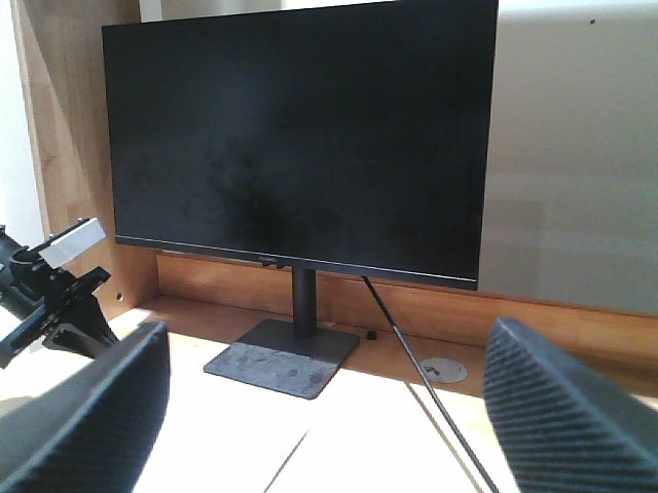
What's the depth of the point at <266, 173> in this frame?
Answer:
I'd say 65.9 centimeters.
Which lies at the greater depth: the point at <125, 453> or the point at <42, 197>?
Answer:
The point at <42, 197> is the farther one.
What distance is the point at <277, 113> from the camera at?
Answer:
63.8 centimeters.
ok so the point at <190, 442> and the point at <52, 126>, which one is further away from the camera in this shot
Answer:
the point at <52, 126>
